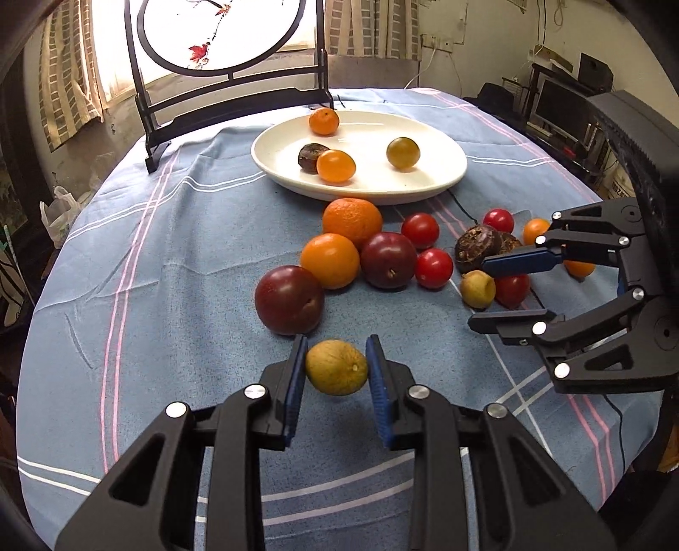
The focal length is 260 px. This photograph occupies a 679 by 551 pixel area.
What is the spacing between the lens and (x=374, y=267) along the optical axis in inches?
6.47

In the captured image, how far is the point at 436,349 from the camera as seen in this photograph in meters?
0.149

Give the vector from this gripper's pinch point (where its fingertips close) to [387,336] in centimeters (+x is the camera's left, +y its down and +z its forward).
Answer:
(-3.2, 0.1, 2.6)

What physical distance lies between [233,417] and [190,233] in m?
0.199

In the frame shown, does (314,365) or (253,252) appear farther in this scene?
(253,252)

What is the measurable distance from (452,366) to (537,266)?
8.6cm

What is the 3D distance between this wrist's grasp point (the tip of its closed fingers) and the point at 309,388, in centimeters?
2.9

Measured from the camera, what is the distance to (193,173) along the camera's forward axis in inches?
10.92

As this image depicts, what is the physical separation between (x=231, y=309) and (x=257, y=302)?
4.0 cm

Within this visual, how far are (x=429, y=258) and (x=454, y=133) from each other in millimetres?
381

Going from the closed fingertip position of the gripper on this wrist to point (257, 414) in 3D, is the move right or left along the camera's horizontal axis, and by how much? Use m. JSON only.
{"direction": "left", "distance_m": 0.024}

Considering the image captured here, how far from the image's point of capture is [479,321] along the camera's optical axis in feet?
0.451

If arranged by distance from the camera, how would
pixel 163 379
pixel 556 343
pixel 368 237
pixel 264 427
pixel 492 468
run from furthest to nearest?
pixel 368 237, pixel 163 379, pixel 556 343, pixel 264 427, pixel 492 468

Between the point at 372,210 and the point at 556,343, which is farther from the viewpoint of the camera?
the point at 372,210

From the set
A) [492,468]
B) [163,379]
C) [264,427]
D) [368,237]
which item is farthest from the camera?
[368,237]

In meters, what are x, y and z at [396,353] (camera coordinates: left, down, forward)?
(-0.036, 0.045, 0.149)

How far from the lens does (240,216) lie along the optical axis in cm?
23.4

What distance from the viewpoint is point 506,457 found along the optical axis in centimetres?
4.4

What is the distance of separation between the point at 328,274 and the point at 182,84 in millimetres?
1184

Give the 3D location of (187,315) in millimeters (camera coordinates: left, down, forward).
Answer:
(101, 25, 156)

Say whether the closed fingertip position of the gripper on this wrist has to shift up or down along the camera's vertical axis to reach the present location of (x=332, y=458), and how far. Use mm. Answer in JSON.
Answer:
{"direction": "down", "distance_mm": 55}

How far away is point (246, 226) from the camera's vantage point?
225mm

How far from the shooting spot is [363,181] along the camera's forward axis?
0.259m

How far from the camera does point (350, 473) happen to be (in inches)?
4.05

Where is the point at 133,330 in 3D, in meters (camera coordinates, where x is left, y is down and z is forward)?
(0.156, 0.040, 0.155)

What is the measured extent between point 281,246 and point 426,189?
13.1 cm

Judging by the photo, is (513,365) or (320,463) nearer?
(320,463)
